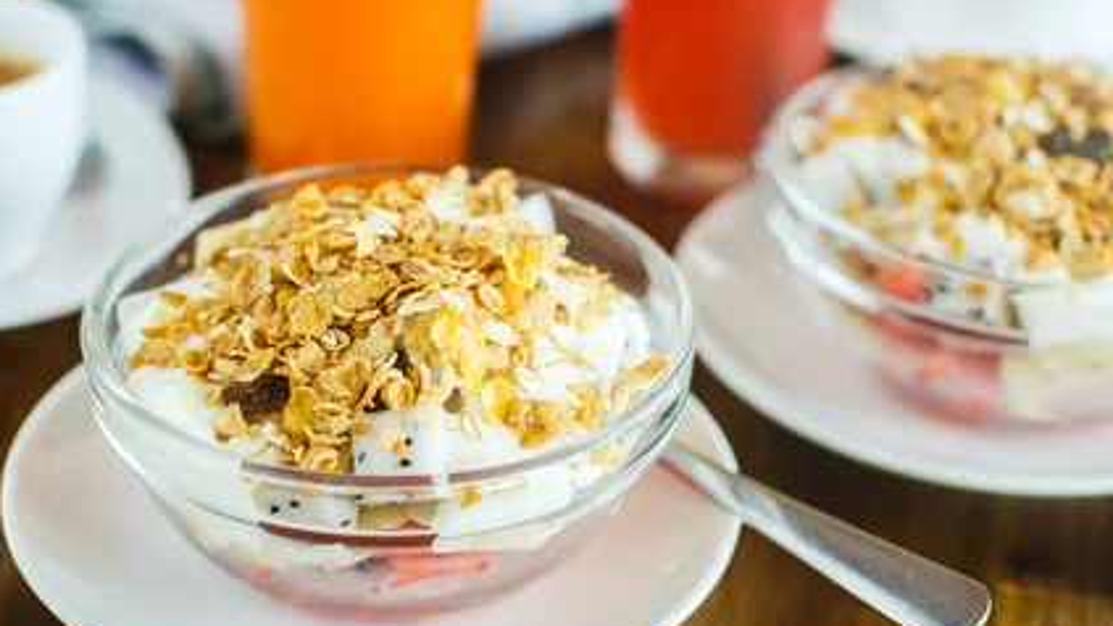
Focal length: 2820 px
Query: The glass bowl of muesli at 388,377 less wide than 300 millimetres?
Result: yes
